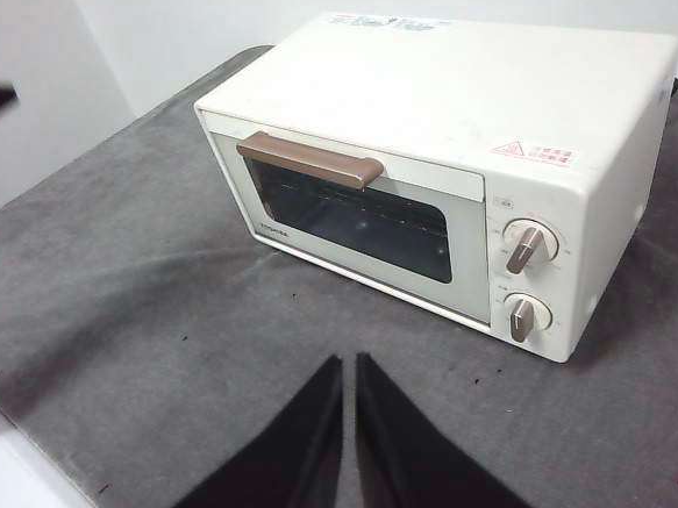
Query: Which is the more faraway one, the point at (198, 502) or the point at (315, 274)?
Result: The point at (315, 274), by depth.
Query: How much more distant than the point at (238, 343) is the point at (197, 163) (cm)?
Result: It's 26.8 cm deeper.
Query: What's the depth to the point at (225, 500) (cm)?
Result: 7.0 cm from the camera.
Query: what is distance of the point at (616, 34) to the camera
I need it in cm.
Result: About 41.3 cm.
